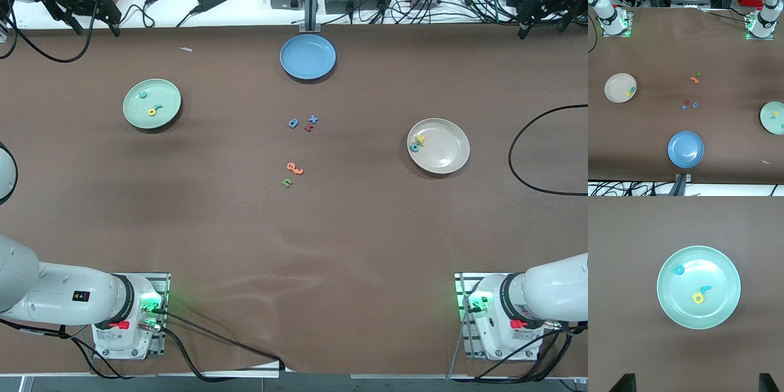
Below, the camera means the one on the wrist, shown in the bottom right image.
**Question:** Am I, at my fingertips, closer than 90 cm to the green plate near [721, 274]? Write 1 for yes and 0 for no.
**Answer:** 1

